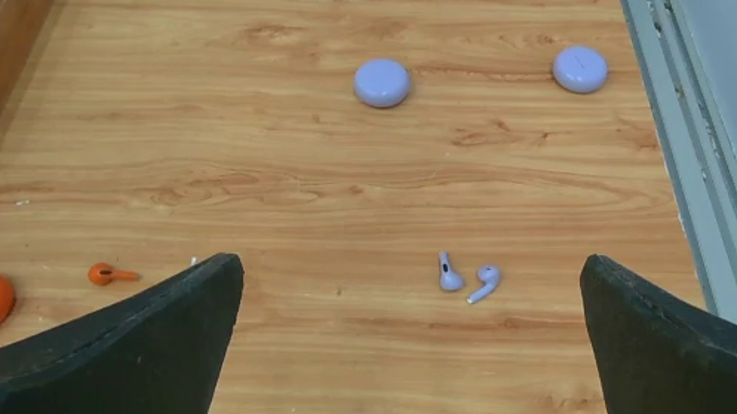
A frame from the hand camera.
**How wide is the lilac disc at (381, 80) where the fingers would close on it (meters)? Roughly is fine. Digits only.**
0.05

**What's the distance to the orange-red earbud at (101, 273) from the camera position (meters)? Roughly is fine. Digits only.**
0.41

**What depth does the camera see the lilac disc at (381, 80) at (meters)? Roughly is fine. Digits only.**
0.51

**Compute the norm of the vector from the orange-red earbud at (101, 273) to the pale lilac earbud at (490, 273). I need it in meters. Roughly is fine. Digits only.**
0.28

